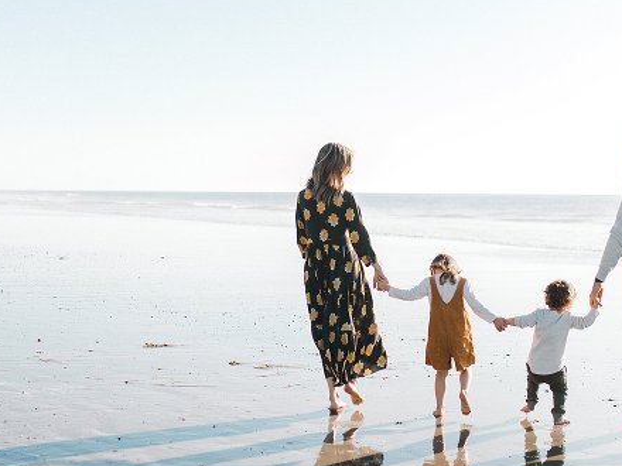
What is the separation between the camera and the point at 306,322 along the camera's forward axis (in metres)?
10.3

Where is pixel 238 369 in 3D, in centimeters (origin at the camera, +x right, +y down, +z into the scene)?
(-67, 125, 765)

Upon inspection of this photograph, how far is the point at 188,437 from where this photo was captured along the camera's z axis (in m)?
5.57

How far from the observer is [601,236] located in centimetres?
3489

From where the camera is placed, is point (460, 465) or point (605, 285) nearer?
point (460, 465)

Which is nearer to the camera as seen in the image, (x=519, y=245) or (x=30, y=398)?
(x=30, y=398)

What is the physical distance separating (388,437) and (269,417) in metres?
0.95

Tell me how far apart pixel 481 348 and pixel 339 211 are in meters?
3.16

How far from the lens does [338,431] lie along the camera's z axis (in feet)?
18.9

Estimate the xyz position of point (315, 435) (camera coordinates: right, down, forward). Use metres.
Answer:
(0.03, 1.38, 5.67)

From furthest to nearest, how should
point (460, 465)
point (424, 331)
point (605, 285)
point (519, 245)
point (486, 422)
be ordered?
point (519, 245), point (605, 285), point (424, 331), point (486, 422), point (460, 465)

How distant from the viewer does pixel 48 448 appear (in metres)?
5.26

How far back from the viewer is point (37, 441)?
5.41m

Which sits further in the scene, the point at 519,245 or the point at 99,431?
the point at 519,245

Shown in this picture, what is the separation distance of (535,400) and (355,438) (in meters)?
1.55

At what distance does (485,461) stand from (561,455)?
1.76ft

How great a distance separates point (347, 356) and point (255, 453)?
145cm

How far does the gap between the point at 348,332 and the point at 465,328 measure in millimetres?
913

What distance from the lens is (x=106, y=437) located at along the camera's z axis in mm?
5541

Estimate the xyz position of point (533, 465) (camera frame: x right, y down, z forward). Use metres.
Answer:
(1.37, 1.43, 5.10)

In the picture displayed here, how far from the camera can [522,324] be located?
6.44m

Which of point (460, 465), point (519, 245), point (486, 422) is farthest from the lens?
point (519, 245)

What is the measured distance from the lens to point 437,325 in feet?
21.0
